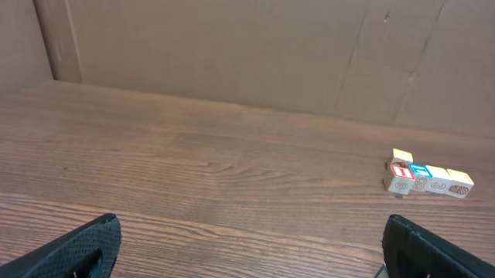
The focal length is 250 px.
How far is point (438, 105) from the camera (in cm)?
58.6
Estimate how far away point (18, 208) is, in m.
0.286
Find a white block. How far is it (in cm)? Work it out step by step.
Position in the image: (399, 178)
Edge pixels: (396, 192), (402, 168)
Apparent span = √((402 − 396)² + (192 − 168)²) = 25 px
Actual span ≈ 3.9 cm
Depth = focal length × actual span / apparent span = 250 × 3.9 / 25 = 39.0 cm
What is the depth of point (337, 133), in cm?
53.3
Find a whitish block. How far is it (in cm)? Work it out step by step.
Position in the image: (459, 188)
Edge pixels: (455, 196), (461, 172)
Apparent span = √((461 − 455)² + (196 − 172)²) = 25 px
Actual span ≈ 3.9 cm
Depth = focal length × actual span / apparent span = 250 × 3.9 / 25 = 39.0 cm
